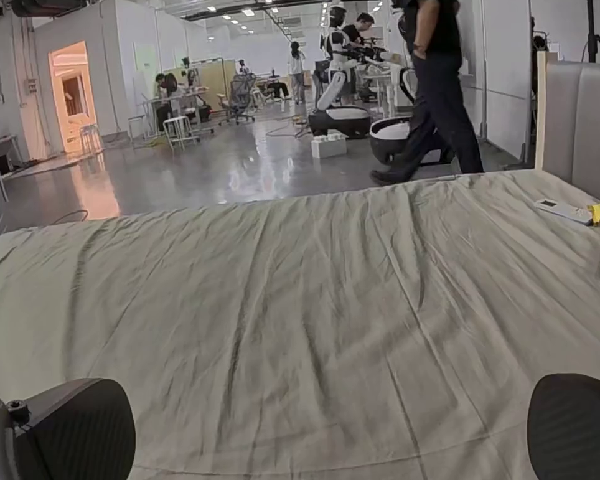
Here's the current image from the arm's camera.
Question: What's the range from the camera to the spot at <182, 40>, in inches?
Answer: about 252.5 in

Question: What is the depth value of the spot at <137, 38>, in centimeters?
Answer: about 589.3 cm

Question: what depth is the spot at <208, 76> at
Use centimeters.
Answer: about 618.9 cm

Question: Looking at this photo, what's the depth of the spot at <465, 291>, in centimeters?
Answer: about 50.2 cm

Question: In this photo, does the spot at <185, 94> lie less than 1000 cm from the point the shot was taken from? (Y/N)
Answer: Y

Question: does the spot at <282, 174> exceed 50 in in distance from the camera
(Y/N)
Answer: Y

